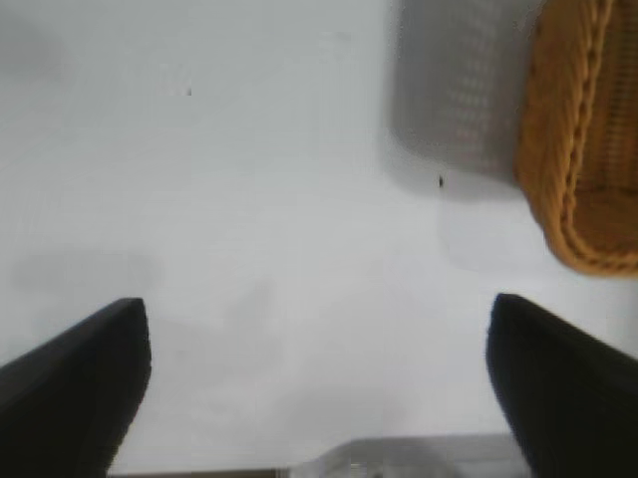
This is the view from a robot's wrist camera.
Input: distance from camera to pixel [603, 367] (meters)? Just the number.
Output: 0.09
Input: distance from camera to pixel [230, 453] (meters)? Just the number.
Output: 0.36
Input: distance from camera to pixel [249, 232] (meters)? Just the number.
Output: 0.33
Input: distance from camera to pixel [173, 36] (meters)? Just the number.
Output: 0.29
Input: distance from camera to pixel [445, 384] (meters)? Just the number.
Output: 0.37
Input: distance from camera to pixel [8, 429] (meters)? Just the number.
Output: 0.07
